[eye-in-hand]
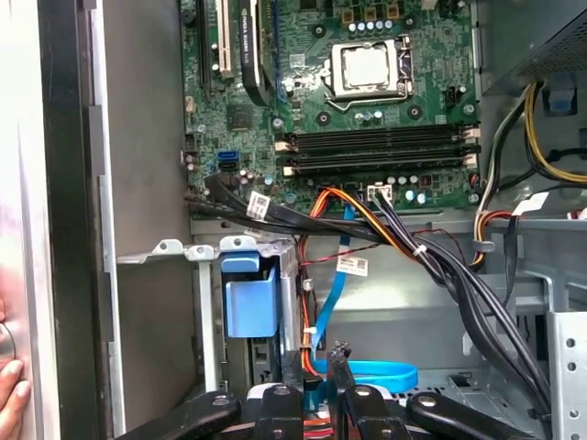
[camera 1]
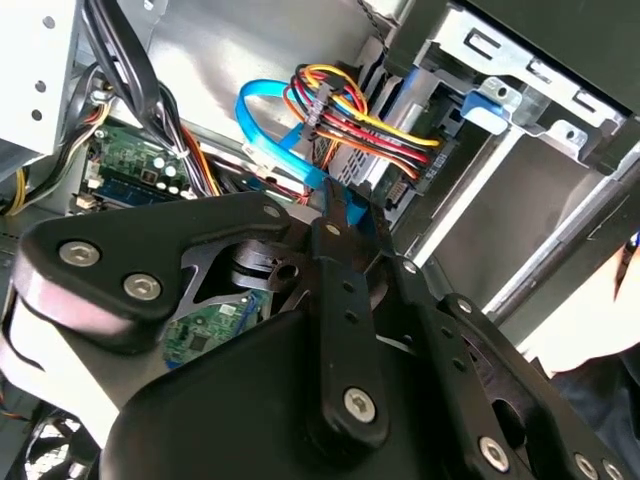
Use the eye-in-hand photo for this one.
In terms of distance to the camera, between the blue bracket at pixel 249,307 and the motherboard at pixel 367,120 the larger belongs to the motherboard.
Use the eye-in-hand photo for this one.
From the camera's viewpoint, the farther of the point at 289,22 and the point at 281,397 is the point at 289,22.
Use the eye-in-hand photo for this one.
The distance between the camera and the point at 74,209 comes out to one hundred fifty-nine millimetres.
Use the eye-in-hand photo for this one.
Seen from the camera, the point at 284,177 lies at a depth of three hundred six millimetres.
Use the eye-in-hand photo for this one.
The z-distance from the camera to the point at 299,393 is one hundred eleven millimetres.
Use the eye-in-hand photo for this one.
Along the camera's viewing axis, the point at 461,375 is three hundred eleven millimetres out.
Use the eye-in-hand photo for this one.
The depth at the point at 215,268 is one hundred seventy-eight millimetres.
